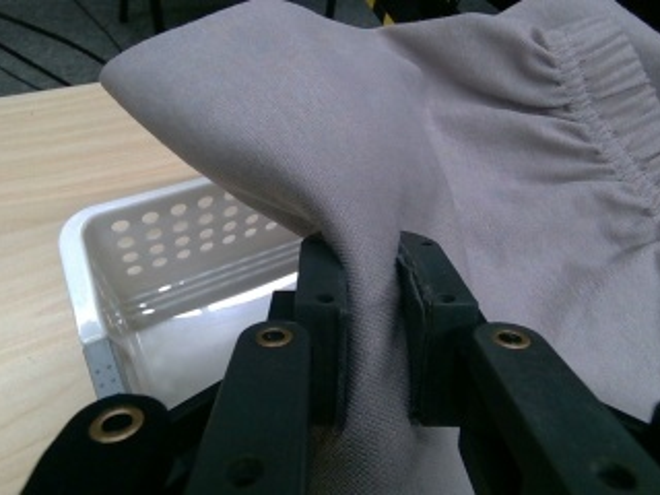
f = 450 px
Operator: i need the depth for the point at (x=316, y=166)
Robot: Approximately 9.3 centimetres.
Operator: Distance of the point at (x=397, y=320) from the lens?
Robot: Roughly 9.1 centimetres.
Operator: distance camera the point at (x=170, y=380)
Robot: I'd estimate 25.8 centimetres.
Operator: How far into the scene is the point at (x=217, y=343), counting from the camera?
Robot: It's about 27.5 centimetres away.
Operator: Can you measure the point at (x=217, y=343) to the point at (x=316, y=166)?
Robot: approx 20.8 centimetres
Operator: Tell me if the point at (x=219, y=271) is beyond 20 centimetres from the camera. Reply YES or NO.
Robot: YES
